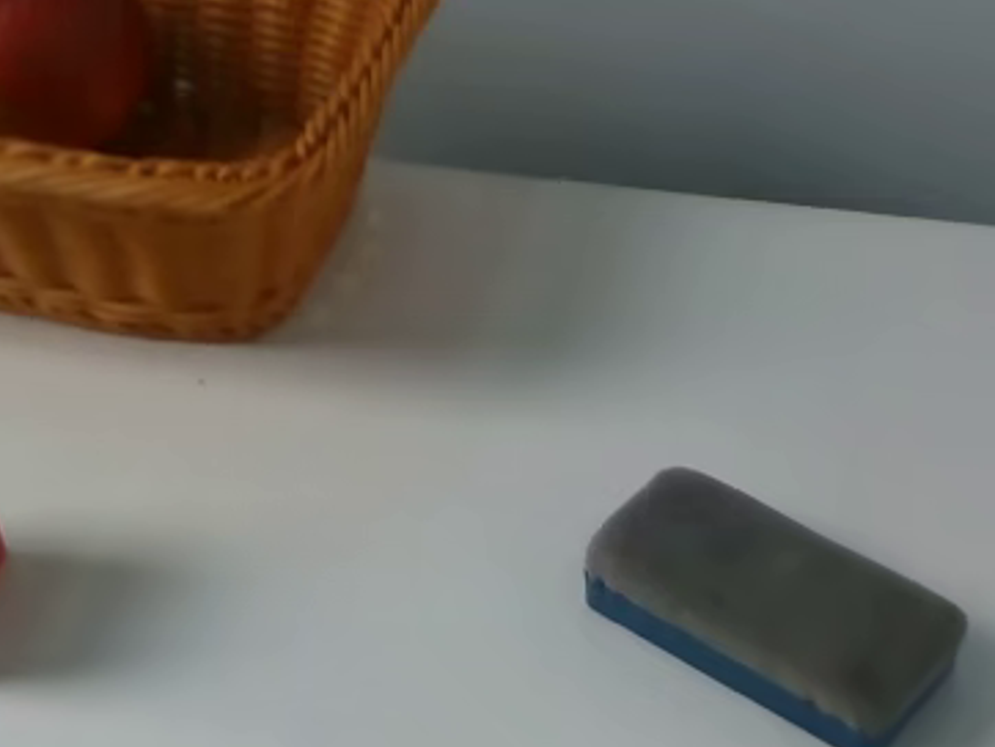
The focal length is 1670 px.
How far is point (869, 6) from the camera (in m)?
0.708
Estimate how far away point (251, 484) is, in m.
0.544
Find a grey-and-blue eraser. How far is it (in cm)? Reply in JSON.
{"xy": [770, 611], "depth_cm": 48.3}
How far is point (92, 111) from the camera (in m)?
0.616
